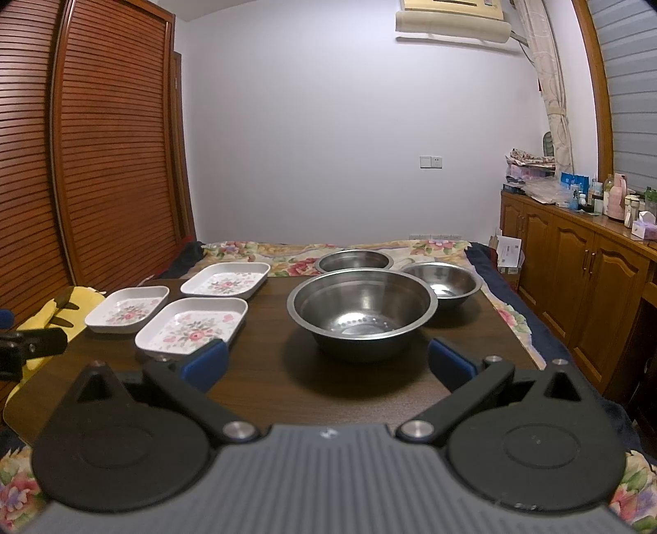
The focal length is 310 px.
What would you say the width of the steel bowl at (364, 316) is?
Approx. 15 centimetres
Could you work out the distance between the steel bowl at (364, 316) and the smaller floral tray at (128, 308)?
Approx. 43 centimetres
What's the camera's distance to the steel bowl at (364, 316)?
Approx. 42 centimetres
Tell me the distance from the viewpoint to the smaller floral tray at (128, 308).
Approx. 48 centimetres
